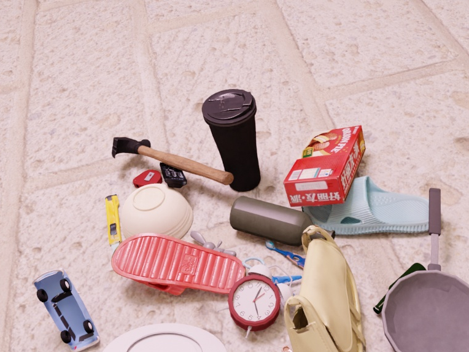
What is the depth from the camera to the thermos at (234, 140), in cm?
115.7
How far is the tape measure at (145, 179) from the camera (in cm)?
126.0
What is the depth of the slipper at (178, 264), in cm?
106.2
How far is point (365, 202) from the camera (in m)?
1.078
